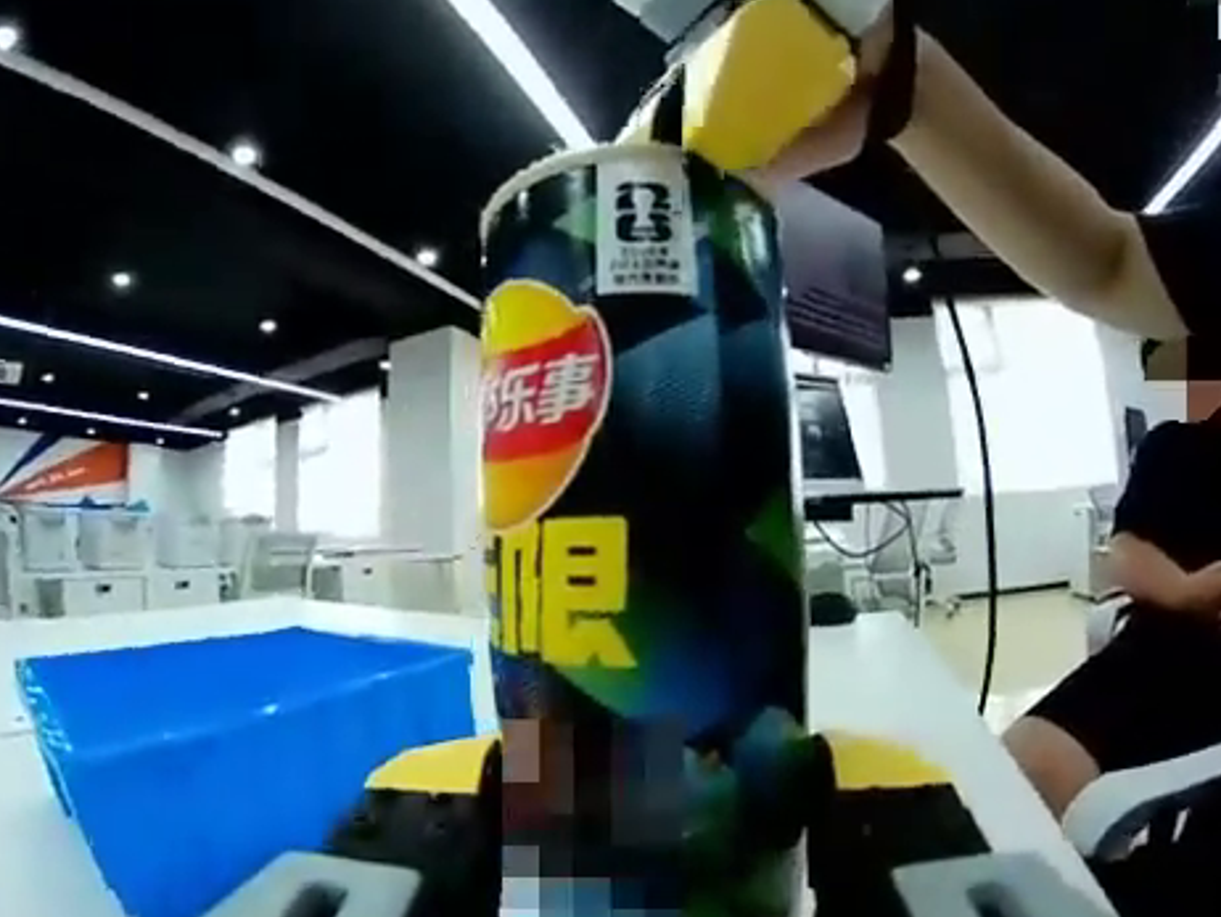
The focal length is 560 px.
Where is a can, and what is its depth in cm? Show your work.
Pixel: (635, 373)
Opposite edges: (492, 624), (801, 606)
Span in pixels = sqrt((801 - 492)^2 + (624 - 606)^2) = 310 px
True span ≈ 5.3 cm
Depth = focal length * true span / span in pixels = 560 * 5.3 / 310 = 9.6 cm
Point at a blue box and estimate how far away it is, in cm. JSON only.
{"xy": [225, 767], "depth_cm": 12.5}
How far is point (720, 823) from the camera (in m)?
0.078
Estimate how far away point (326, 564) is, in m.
2.513
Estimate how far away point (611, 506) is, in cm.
8.4
